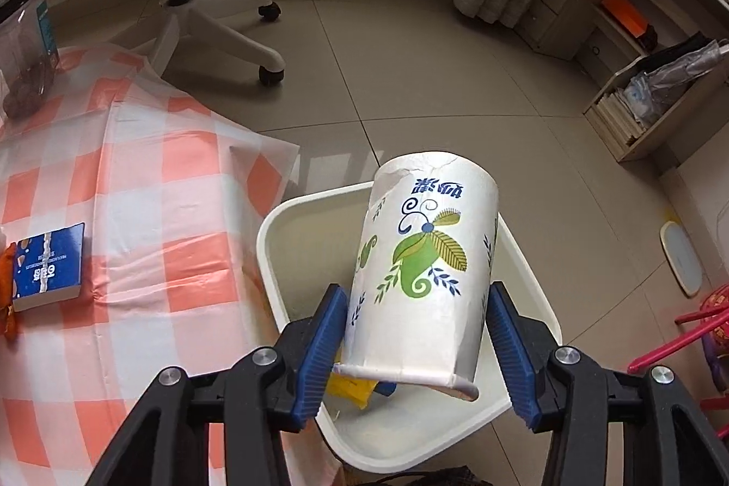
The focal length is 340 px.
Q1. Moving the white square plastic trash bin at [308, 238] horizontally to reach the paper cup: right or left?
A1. Right

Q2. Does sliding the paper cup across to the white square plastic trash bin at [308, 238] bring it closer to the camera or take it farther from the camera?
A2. Farther

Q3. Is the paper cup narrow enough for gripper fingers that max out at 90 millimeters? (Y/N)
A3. Y

